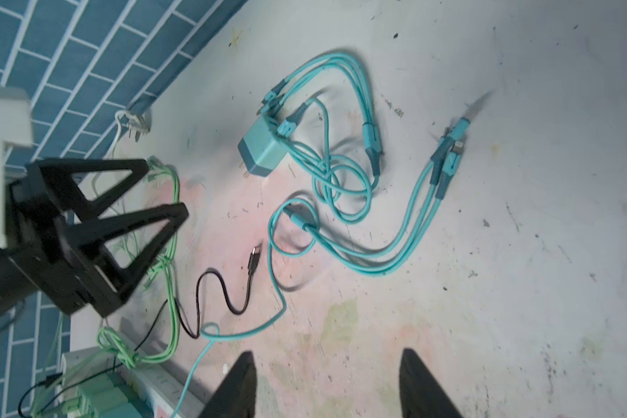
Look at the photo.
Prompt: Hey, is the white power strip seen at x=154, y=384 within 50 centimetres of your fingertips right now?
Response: yep

